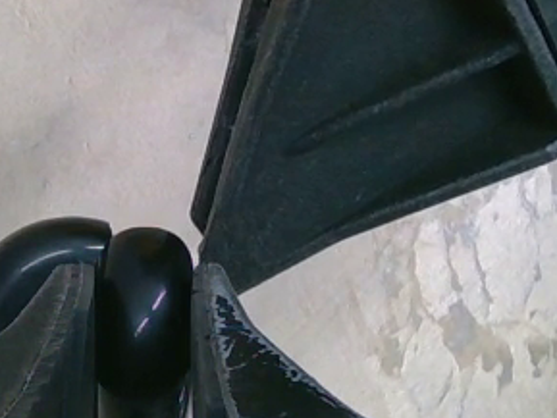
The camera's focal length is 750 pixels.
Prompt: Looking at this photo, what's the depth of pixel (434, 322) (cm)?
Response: 34.0 centimeters, roughly.

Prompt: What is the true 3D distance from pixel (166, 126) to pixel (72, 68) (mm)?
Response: Looks like 41 millimeters.

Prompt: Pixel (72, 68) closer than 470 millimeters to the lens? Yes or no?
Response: yes

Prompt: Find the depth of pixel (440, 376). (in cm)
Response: Approximately 33.4 centimeters.

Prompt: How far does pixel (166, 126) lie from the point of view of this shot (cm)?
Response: Roughly 27.8 centimeters from the viewpoint.

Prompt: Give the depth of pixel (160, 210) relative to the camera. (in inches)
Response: Its depth is about 10.6 inches.

